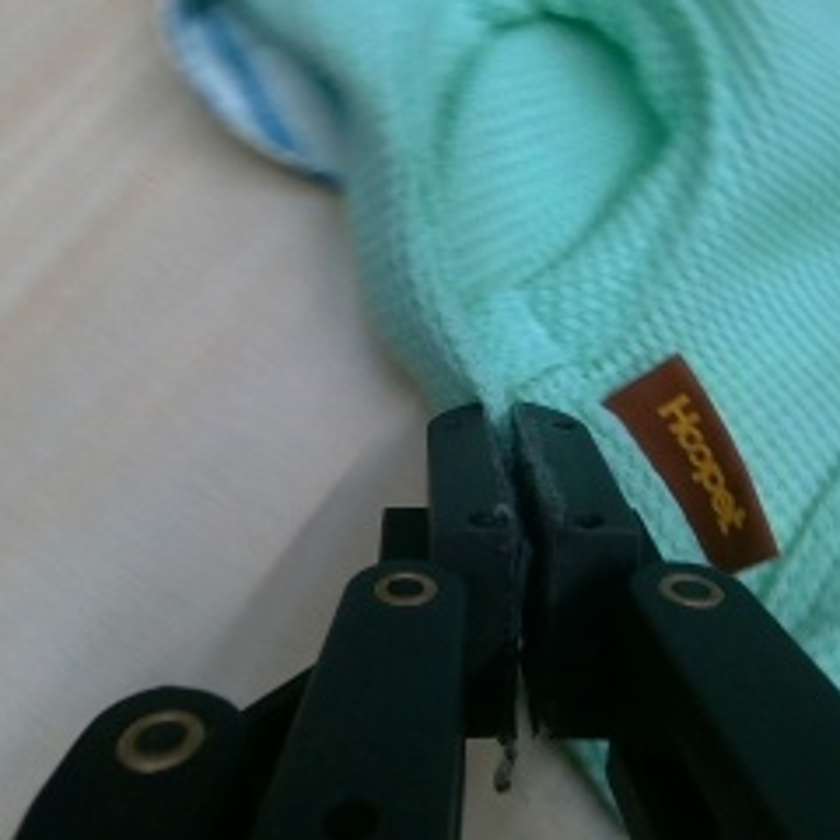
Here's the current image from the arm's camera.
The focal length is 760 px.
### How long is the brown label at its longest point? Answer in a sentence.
The maximum extent of the brown label is roughly 1.1 inches.

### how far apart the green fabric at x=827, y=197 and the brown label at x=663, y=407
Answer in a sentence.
Going straight from the green fabric at x=827, y=197 to the brown label at x=663, y=407 covers 1.8 inches.

